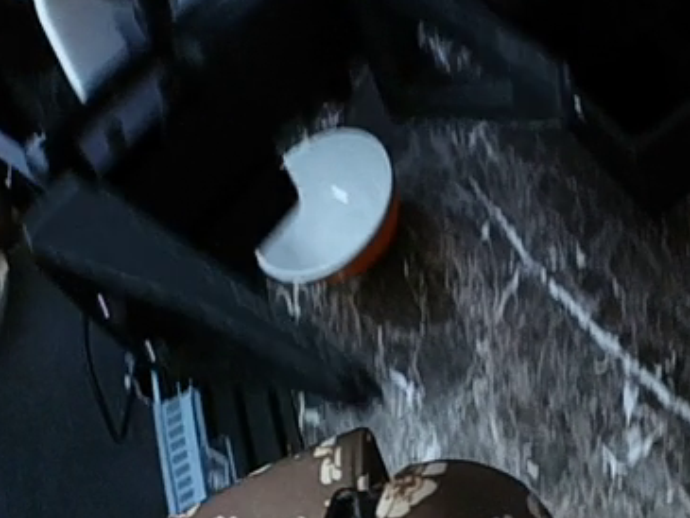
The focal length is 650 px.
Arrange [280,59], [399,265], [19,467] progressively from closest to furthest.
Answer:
[280,59] < [399,265] < [19,467]

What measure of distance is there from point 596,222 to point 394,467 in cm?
19.8

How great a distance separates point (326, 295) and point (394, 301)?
0.191 feet

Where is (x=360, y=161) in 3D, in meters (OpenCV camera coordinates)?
(0.011, -0.069, 0.453)

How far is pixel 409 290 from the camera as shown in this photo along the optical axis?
1.443ft

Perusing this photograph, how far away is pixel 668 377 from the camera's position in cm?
32.2

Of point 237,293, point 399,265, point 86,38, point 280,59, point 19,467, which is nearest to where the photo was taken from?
point 237,293

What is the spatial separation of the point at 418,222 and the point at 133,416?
0.29 metres

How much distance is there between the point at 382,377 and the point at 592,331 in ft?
0.45

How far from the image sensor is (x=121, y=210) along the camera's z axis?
12.9cm

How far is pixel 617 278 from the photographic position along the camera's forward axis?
362 mm

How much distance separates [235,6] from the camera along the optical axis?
0.523ft

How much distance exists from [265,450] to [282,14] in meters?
0.34

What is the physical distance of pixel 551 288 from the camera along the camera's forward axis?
384 mm

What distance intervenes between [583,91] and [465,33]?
0.22 m

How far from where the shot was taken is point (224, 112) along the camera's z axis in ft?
0.56

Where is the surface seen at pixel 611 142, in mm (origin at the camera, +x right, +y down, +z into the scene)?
(146, -62, 330)

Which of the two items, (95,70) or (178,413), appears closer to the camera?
(95,70)

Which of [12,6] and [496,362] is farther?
[496,362]

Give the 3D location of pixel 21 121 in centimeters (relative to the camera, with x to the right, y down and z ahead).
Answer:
(-14.1, -5.6, 25.3)

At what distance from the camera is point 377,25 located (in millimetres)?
177

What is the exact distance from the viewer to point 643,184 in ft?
1.09

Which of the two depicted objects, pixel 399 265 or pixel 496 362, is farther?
pixel 399 265
